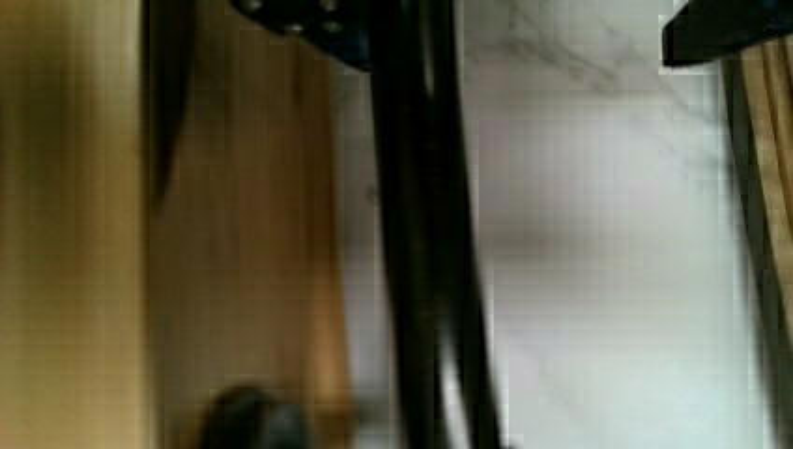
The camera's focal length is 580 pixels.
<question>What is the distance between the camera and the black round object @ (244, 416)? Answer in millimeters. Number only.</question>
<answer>115</answer>
